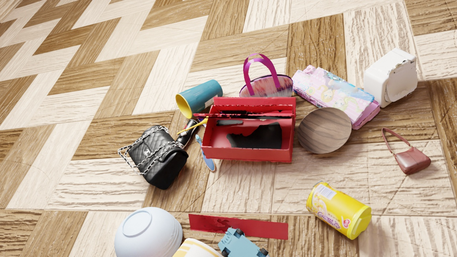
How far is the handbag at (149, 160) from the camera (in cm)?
83.5
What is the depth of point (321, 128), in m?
0.72
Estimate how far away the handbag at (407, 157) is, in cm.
66.9
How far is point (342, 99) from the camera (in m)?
0.77
